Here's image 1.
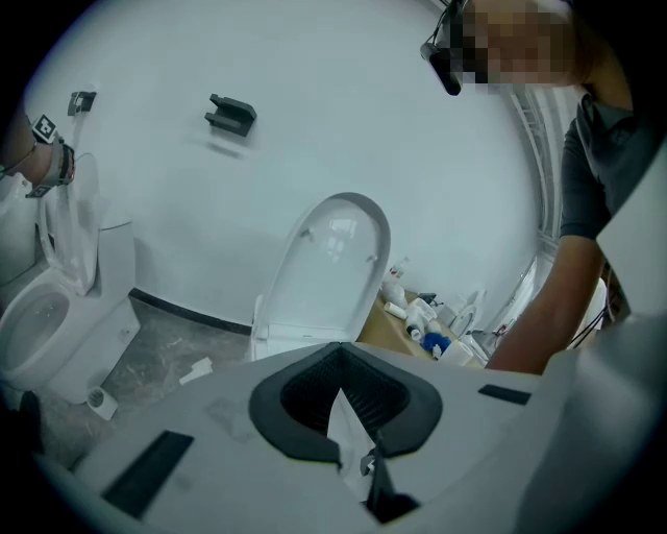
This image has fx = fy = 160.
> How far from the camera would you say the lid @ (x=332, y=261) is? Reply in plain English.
The distance between the lens and the lid @ (x=332, y=261) is 0.495 meters.
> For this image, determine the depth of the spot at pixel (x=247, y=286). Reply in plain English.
The photo places the spot at pixel (x=247, y=286) at a depth of 0.717 meters.
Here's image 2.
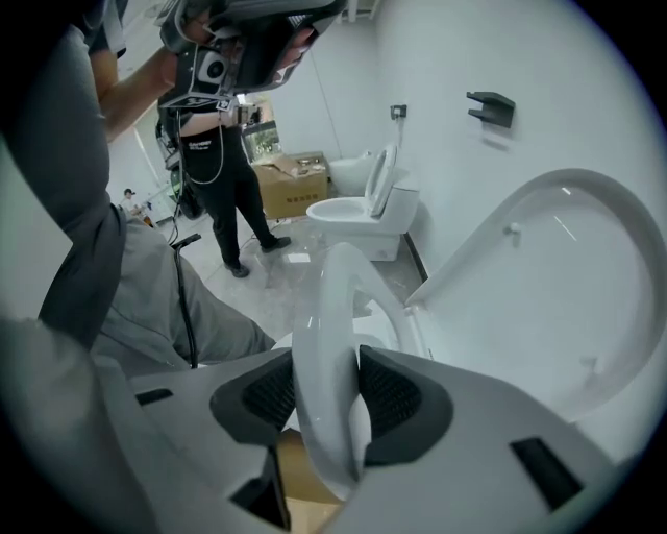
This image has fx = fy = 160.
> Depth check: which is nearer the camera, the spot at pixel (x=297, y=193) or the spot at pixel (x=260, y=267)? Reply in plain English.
Depth-wise, of the spot at pixel (x=297, y=193) and the spot at pixel (x=260, y=267), the nearer is the spot at pixel (x=260, y=267).
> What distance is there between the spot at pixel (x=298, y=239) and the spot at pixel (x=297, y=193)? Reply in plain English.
distance from the spot at pixel (x=298, y=239) to the spot at pixel (x=297, y=193) is roughly 0.529 meters
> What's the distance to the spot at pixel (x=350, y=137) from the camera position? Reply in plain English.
From the lens, the spot at pixel (x=350, y=137) is about 1.885 meters away.
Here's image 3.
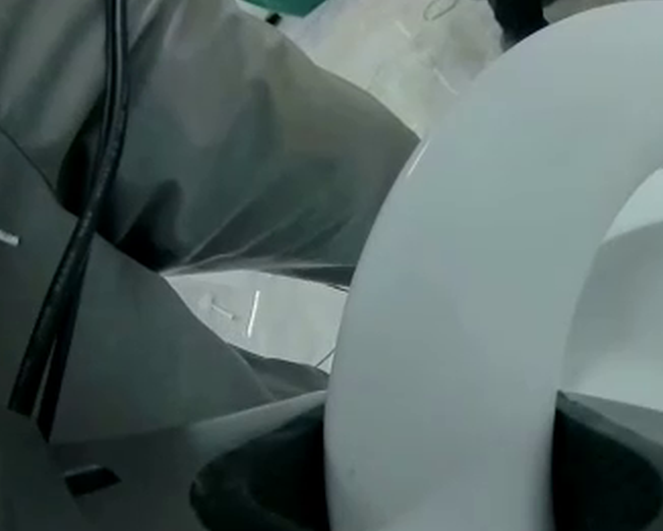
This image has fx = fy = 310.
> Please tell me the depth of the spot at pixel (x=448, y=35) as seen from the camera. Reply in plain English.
Judging by eye, the spot at pixel (x=448, y=35) is 0.961 meters from the camera.
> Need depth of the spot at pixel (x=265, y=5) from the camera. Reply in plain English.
The spot at pixel (x=265, y=5) appears at a camera distance of 2.112 meters.
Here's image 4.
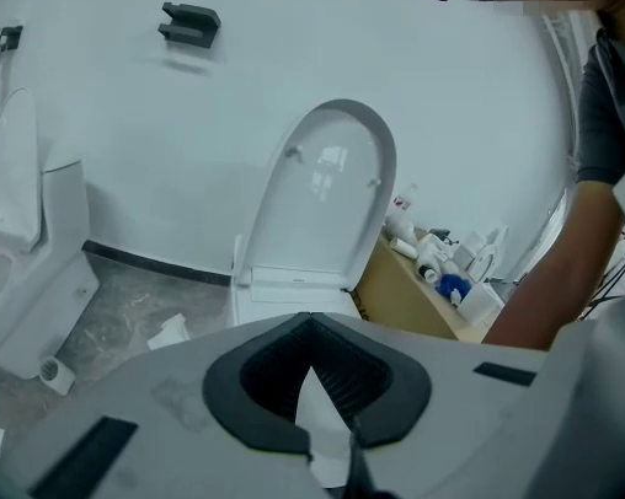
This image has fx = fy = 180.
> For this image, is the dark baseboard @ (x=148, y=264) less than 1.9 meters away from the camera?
Yes.
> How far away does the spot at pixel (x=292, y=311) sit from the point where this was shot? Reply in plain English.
From the lens, the spot at pixel (x=292, y=311) is about 0.484 meters away.
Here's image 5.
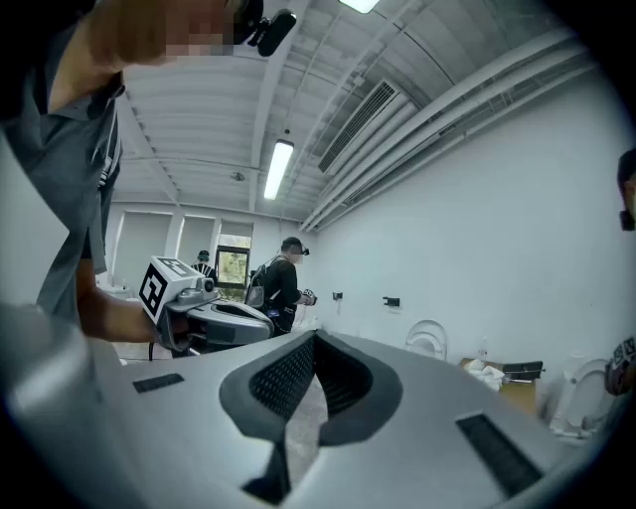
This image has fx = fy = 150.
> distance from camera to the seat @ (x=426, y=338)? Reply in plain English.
Measured from the camera, the seat @ (x=426, y=338) is 0.910 meters away.
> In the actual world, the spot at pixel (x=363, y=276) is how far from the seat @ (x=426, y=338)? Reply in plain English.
The distance of the spot at pixel (x=363, y=276) from the seat @ (x=426, y=338) is about 1.181 meters.
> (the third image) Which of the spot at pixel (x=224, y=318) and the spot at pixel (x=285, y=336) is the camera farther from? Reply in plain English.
Looking at the spot at pixel (x=224, y=318) and the spot at pixel (x=285, y=336), the one further back is the spot at pixel (x=224, y=318).
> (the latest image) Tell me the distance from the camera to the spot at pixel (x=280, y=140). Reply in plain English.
The distance between the camera and the spot at pixel (x=280, y=140) comes out to 1.225 meters.
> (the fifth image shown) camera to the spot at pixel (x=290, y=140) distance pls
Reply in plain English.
From where the picture was taken, the spot at pixel (x=290, y=140) is about 1.502 meters away.
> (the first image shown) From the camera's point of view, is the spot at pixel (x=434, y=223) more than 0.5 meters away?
Yes.
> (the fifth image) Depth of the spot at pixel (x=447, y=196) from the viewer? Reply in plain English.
The distance between the lens and the spot at pixel (x=447, y=196) is 1.051 meters.
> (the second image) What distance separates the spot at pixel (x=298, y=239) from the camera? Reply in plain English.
The camera is separated from the spot at pixel (x=298, y=239) by 1.486 meters.
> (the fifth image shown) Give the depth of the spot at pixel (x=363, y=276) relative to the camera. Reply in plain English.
The spot at pixel (x=363, y=276) appears at a camera distance of 2.022 meters.
